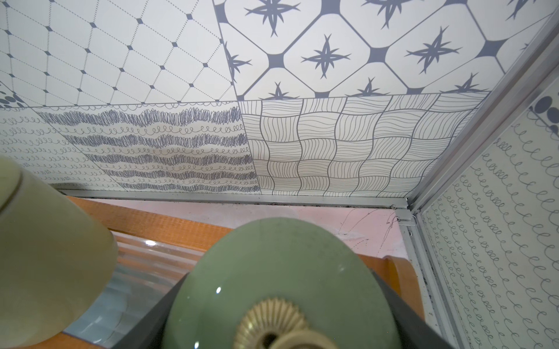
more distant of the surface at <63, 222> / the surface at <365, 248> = surface at <365, 248>
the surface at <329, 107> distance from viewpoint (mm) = 320
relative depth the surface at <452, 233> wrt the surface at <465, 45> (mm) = 153
